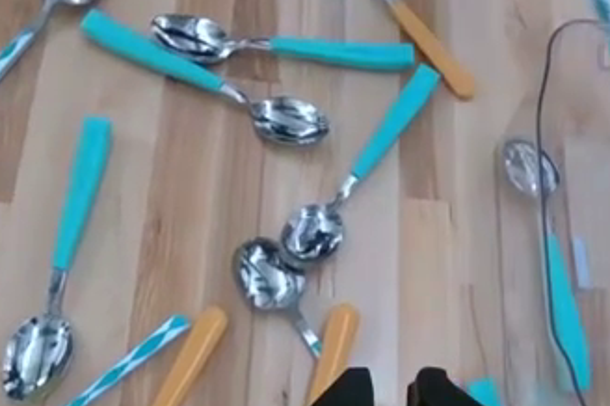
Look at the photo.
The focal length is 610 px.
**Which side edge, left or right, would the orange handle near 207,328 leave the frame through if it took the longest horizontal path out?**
right

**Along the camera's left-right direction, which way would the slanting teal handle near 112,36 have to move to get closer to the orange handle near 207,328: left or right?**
right

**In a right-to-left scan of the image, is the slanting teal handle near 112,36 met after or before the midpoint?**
after

